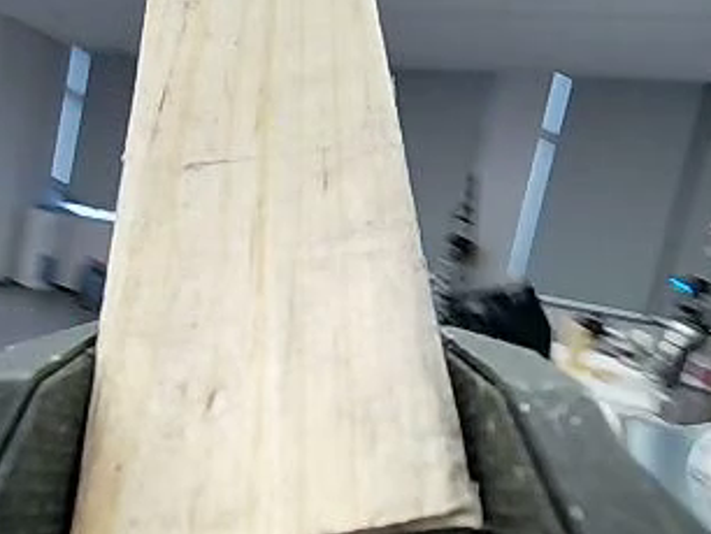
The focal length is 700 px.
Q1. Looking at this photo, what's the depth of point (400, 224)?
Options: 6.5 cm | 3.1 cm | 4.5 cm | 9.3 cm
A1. 9.3 cm

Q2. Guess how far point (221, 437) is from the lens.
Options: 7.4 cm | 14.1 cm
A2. 7.4 cm

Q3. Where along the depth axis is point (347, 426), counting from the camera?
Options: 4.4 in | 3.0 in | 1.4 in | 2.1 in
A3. 3.0 in

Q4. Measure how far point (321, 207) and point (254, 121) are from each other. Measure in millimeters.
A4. 19 mm

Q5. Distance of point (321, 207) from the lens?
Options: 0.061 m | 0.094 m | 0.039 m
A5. 0.094 m

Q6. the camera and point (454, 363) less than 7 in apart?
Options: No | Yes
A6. Yes

